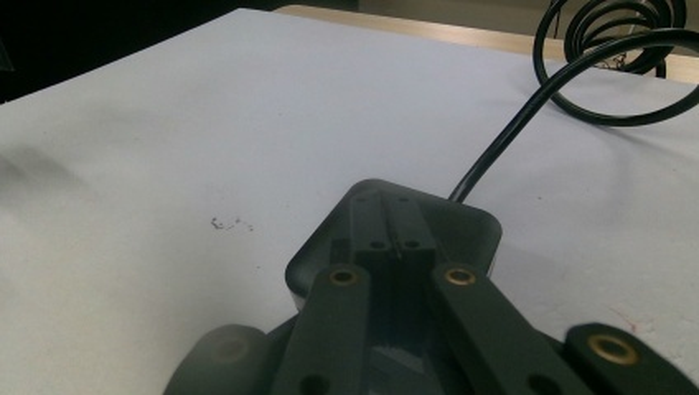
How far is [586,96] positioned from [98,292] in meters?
0.36

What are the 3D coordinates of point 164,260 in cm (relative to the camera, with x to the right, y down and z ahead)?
(-10.5, 3.6, 20.3)

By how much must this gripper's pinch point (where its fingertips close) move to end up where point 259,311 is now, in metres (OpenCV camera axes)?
(-0.052, 0.049, 0.061)

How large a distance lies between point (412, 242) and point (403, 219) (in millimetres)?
11

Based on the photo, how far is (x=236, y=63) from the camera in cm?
40.8

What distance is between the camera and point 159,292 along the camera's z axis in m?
0.19

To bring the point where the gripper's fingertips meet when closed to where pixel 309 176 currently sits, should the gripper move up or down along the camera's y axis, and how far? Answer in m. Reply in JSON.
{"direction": "up", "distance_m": 0.020}

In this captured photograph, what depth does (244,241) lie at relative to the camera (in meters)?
0.21

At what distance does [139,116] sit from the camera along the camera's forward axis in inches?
13.38

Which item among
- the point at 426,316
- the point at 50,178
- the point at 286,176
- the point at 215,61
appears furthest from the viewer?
the point at 215,61

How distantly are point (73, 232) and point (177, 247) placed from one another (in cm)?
8.0

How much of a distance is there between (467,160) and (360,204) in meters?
0.15

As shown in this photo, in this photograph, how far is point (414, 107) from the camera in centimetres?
29.3

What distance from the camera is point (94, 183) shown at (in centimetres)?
26.6

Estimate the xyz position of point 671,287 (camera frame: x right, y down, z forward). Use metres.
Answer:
(0.144, 0.040, 0.159)

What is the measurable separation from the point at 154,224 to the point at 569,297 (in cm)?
23.4

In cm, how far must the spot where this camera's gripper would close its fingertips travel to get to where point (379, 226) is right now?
2.0

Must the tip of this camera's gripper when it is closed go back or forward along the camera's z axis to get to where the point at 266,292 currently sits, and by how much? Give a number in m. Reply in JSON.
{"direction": "forward", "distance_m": 0.068}

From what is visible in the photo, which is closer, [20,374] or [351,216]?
[351,216]

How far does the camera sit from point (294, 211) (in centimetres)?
22.1

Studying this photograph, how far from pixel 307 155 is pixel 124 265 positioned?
0.439 feet

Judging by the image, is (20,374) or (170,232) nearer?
(20,374)

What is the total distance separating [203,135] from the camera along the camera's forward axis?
29.9 cm

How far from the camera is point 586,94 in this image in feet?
0.92

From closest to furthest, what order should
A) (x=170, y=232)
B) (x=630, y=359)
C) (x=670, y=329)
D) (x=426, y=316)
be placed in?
(x=630, y=359) → (x=426, y=316) → (x=670, y=329) → (x=170, y=232)

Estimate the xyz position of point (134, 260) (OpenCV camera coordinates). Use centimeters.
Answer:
(-12.4, 3.7, 20.6)
